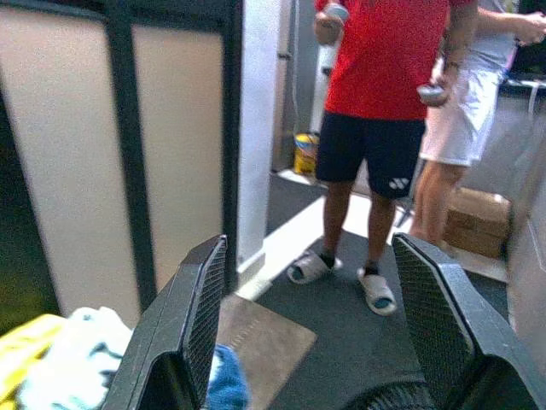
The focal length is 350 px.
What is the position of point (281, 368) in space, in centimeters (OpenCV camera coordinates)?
(2.6, 50.1, 103.9)

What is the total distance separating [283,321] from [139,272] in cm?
53.1

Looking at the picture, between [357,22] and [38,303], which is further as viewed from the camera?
[357,22]

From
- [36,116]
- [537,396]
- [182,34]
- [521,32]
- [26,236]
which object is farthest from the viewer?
[521,32]

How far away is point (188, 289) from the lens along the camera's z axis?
81mm

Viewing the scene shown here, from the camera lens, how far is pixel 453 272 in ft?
0.28

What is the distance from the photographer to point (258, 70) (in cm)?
110.2

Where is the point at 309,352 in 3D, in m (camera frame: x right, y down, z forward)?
(0.118, 0.481, 1.105)

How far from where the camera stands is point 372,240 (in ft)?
4.41

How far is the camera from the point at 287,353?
3.589 feet

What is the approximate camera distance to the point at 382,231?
131.1cm

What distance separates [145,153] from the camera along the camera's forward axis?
2.909 ft

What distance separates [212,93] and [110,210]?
432mm

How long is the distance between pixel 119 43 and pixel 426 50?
0.84 metres

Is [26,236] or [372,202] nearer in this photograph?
[26,236]

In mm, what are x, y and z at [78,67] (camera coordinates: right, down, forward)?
(-399, -277, 702)

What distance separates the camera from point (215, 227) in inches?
46.35

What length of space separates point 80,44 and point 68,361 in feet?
2.08

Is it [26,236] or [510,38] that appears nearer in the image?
[26,236]

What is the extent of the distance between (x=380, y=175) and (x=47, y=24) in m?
0.99

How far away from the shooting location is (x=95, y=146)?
779 millimetres

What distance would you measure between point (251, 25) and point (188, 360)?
110.1 cm

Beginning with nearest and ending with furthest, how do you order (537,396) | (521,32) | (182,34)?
(537,396) → (182,34) → (521,32)
